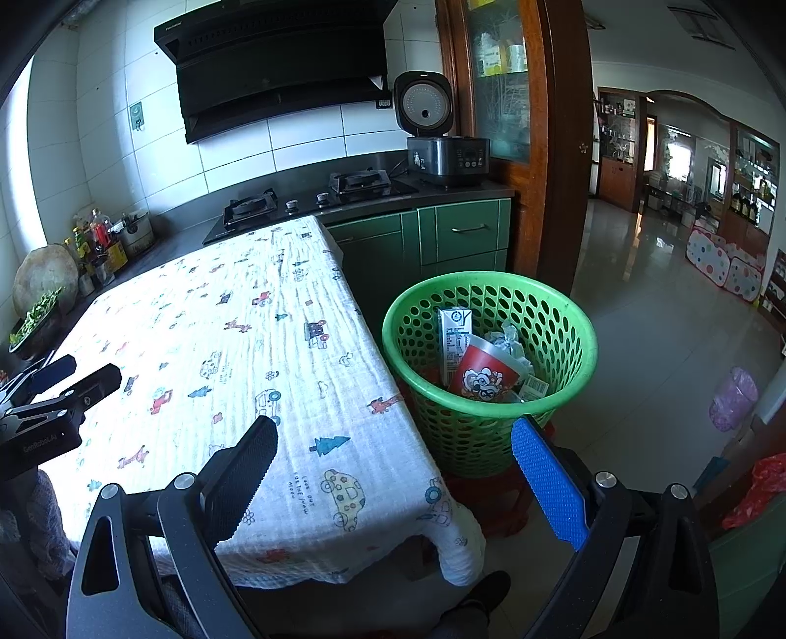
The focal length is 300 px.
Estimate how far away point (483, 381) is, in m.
0.333
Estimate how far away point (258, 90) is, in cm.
81.4
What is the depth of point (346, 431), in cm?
23.3
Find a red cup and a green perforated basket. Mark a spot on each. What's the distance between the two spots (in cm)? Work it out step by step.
Red cup: pixel (487, 371), depth: about 33.3 cm
Green perforated basket: pixel (465, 433), depth: about 33.6 cm
Gap in the image plane: about 7.7 cm
Depth gap = 33.6 - 33.3 = 0.3 cm
Distance = sqrt(gap in the image plane^2 + depth gap^2) = sqrt(7.7^2 + 0.3^2) = 7.7 cm
